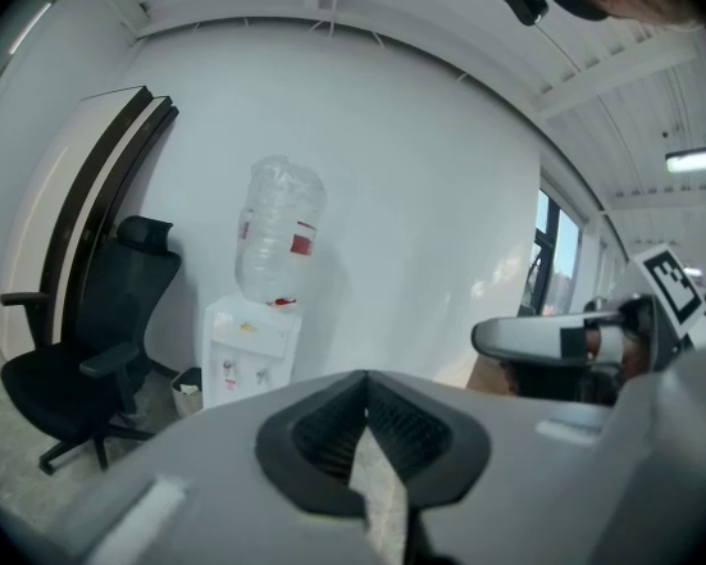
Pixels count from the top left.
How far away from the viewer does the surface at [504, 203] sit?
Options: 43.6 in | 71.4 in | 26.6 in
43.6 in

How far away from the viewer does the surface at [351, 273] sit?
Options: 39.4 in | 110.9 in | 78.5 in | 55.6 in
39.4 in

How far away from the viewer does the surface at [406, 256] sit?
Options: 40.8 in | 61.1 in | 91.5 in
40.8 in

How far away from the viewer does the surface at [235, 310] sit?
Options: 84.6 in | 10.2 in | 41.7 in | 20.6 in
20.6 in

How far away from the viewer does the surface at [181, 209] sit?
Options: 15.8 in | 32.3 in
32.3 in

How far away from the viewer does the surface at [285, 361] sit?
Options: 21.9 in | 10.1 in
21.9 in

